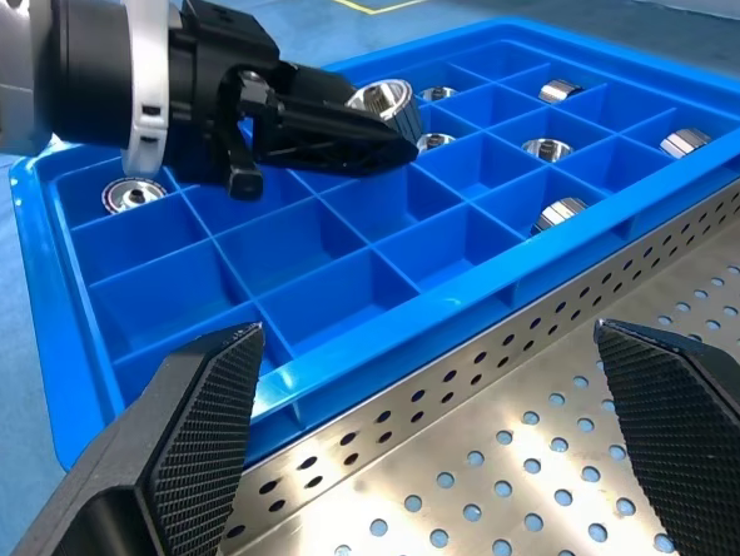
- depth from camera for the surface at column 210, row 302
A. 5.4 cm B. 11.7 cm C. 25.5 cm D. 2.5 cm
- C
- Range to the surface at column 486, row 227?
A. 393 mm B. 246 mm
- B
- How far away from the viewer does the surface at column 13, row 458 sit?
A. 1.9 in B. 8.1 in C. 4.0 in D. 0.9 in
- B
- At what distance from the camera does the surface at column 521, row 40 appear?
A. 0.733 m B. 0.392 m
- B
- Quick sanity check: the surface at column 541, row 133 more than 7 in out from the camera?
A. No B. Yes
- B
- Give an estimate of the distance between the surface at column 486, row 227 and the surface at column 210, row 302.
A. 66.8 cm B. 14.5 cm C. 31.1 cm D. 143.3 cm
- B
